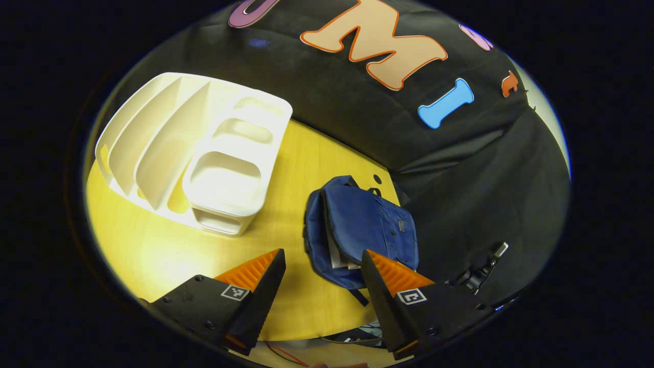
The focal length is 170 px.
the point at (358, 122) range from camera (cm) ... 53.3
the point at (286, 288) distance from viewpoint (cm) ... 26.3
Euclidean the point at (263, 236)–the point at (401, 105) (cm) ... 58.1
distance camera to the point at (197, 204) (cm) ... 13.6
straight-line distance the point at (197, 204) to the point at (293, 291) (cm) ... 26.4
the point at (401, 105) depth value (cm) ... 43.7
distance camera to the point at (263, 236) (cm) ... 30.0
